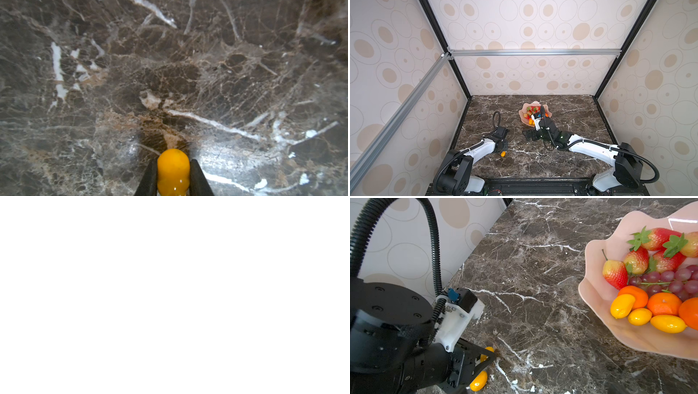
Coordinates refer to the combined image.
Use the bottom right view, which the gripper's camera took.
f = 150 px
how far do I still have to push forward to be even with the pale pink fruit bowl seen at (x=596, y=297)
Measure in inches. 6.6 inches.
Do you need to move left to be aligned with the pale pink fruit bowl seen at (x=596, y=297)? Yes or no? No.
